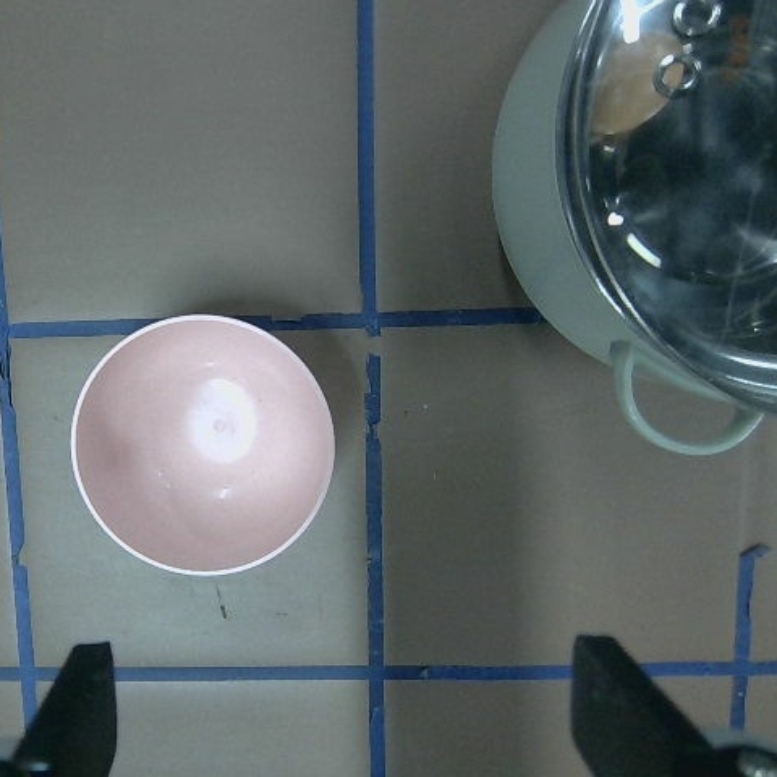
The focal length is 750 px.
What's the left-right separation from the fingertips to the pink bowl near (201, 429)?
left by 6.2cm
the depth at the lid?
around 33.7cm
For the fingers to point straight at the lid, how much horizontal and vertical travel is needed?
right by 15.7cm and up by 17.8cm
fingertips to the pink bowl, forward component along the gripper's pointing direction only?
around 31.5cm
